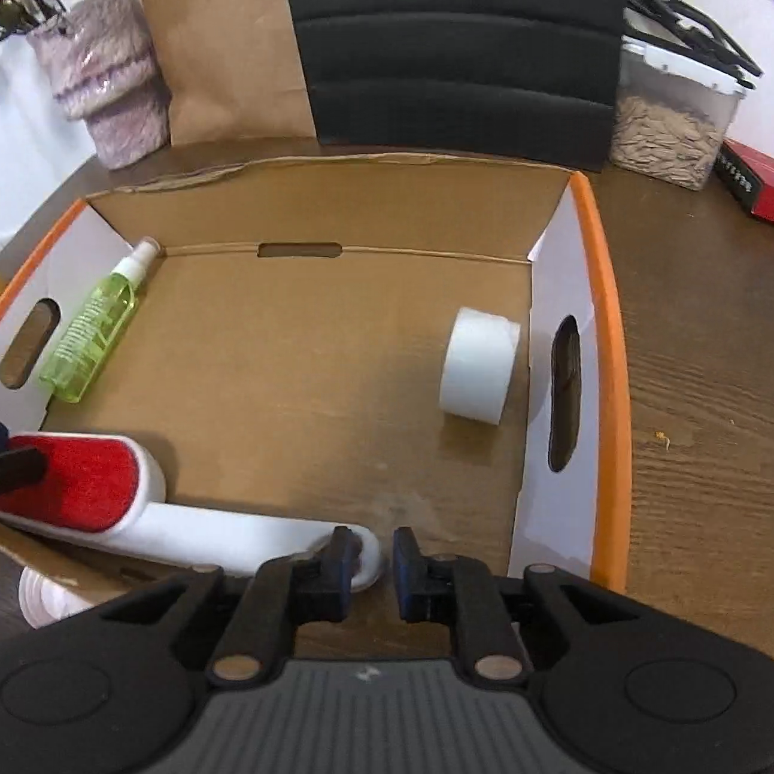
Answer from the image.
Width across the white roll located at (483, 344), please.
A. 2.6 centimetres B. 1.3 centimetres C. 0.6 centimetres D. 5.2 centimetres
A. 2.6 centimetres
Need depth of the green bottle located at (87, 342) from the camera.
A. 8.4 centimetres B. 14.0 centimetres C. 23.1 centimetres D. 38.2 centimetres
C. 23.1 centimetres
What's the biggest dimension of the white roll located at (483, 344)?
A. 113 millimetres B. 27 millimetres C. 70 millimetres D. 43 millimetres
D. 43 millimetres
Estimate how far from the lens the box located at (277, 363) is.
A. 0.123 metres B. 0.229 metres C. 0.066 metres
B. 0.229 metres
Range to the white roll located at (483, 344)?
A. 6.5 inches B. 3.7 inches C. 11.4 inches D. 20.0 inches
A. 6.5 inches
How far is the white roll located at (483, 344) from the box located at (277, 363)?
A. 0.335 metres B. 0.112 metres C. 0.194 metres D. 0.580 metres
B. 0.112 metres
